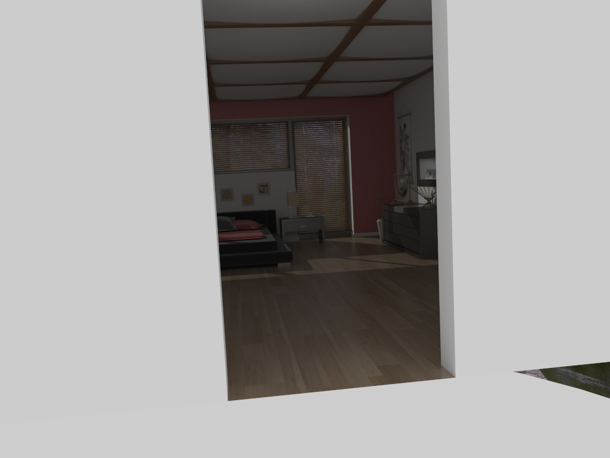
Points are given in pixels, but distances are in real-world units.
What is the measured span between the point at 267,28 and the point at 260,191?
4.52m

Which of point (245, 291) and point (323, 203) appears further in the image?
point (323, 203)

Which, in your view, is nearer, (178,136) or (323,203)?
(178,136)

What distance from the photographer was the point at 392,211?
301 inches

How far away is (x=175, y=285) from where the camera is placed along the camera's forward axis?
2569 millimetres

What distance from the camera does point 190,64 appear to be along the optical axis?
97.7 inches

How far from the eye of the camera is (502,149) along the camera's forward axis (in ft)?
8.93

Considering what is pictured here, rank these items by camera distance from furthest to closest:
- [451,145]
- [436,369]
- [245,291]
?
[245,291] → [436,369] → [451,145]

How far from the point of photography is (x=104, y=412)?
8.47 feet

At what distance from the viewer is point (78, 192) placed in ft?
8.11

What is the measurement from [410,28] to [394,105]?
4463 mm

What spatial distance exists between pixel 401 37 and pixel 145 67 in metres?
3.13

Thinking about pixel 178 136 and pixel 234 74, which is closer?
pixel 178 136

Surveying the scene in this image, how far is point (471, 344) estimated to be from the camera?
2801 mm

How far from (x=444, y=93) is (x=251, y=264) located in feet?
13.7

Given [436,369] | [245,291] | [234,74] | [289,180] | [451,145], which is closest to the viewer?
[451,145]

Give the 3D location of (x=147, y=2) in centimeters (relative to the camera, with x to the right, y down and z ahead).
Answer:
(-73, -104, 243)

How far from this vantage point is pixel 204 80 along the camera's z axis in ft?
8.20

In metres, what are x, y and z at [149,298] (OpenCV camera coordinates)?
(-0.75, 0.34, 2.56)

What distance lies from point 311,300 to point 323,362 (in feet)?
5.15

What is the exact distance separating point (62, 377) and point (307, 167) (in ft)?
22.9

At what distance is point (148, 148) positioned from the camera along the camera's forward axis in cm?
249

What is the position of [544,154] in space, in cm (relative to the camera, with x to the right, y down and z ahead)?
(125, -39, 276)
